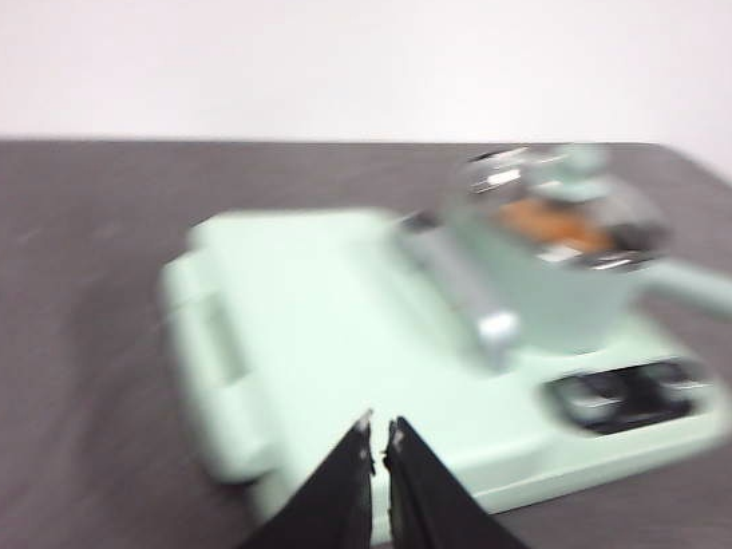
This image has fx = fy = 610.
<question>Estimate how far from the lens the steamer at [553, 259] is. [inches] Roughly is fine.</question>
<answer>16 in.</answer>
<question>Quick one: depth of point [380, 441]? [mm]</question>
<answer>309 mm.</answer>
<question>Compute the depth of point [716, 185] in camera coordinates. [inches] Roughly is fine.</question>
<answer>38 in.</answer>
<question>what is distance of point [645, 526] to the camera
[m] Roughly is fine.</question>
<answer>0.40 m.</answer>
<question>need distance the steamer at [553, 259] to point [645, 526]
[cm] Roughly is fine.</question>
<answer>19 cm.</answer>
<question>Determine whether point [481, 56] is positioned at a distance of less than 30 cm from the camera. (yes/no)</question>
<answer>No.</answer>
